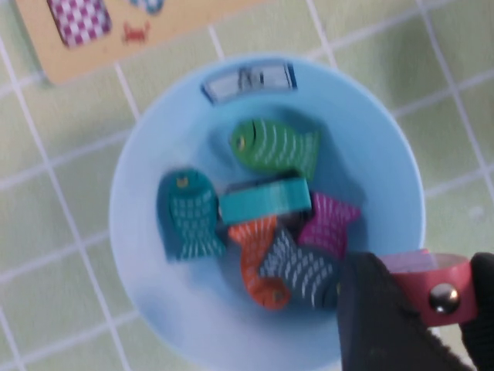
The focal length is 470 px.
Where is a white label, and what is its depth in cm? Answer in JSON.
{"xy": [248, 79], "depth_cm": 19.2}
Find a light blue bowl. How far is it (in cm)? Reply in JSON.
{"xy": [363, 147], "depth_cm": 19.9}
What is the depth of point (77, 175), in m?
0.23
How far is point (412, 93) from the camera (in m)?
0.23
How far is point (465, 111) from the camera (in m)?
0.22
